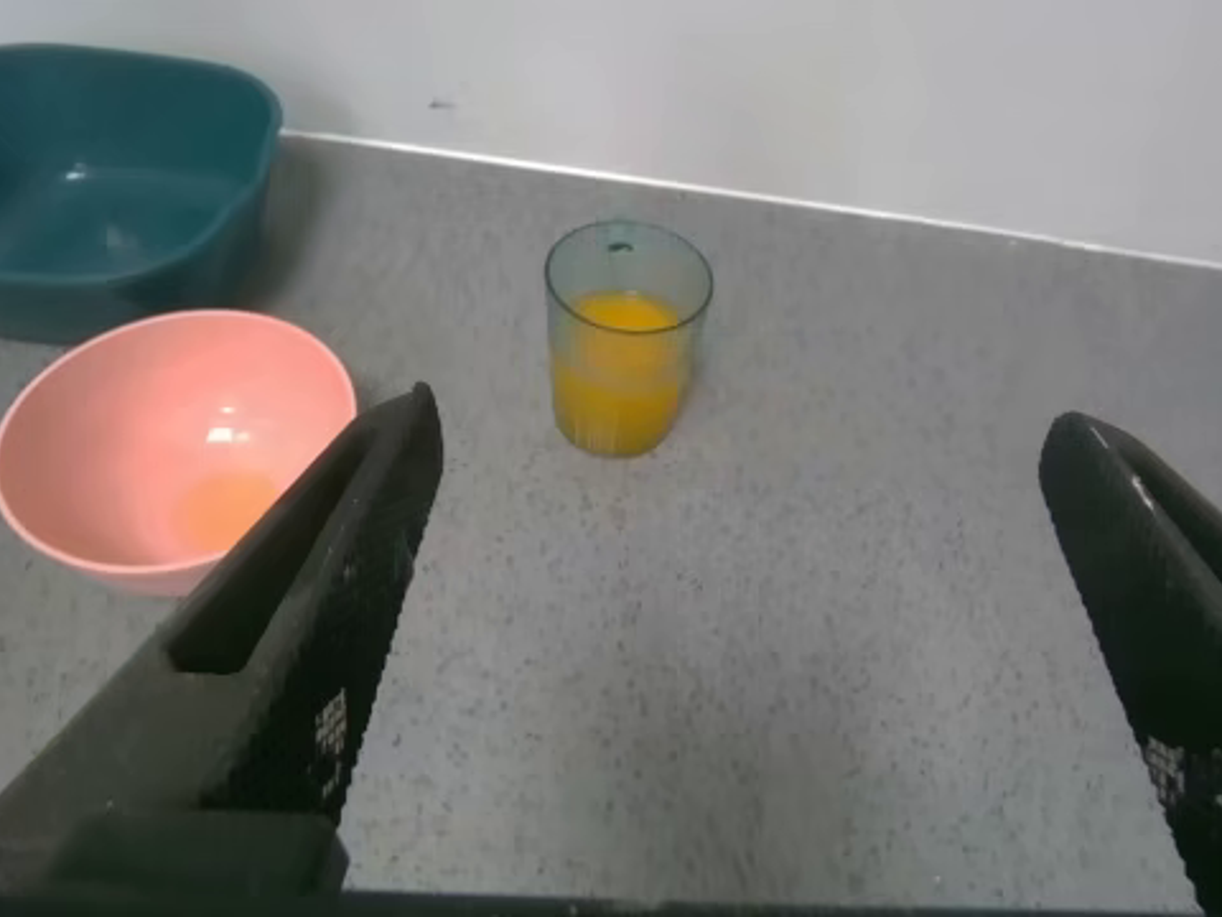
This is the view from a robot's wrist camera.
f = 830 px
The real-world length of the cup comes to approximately 12.5 cm.
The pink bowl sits 42.1 cm from the camera.
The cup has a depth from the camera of 45.0 cm.
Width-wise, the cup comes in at 7.3 cm.
